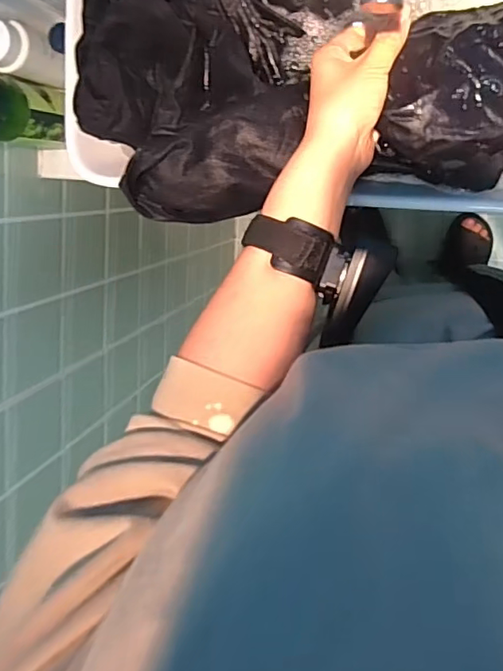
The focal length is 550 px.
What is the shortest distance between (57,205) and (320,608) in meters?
0.606

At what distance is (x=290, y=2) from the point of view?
0.418 meters

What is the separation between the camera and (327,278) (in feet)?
1.182

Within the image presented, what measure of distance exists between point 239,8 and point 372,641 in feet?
1.475

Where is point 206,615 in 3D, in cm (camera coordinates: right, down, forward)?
(-1.2, 8.4, 19.6)

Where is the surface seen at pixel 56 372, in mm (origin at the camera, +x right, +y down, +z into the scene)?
(-237, 35, 749)

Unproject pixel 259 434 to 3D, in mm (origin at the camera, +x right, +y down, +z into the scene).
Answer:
(5, 39, 250)

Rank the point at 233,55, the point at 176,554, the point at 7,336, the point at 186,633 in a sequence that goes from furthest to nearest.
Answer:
the point at 7,336 → the point at 233,55 → the point at 176,554 → the point at 186,633

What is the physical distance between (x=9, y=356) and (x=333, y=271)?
436 millimetres

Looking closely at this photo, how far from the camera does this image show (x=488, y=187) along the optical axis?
40.8cm

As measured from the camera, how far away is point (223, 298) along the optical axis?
1.125ft

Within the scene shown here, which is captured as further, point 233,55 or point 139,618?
point 233,55

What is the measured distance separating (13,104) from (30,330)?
10.74 inches

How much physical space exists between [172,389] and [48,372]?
445 millimetres

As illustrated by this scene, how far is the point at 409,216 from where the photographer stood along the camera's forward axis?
1.178 metres

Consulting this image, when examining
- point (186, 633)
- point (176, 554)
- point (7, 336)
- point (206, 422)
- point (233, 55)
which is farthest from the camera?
point (7, 336)

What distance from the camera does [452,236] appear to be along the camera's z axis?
3.919 ft

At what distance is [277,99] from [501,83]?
6.56 inches

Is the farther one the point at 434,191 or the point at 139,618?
the point at 434,191

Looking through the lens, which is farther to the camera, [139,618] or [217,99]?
[217,99]

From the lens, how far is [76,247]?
0.735 meters

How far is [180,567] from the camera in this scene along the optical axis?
21.4cm

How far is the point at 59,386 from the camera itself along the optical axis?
0.756m
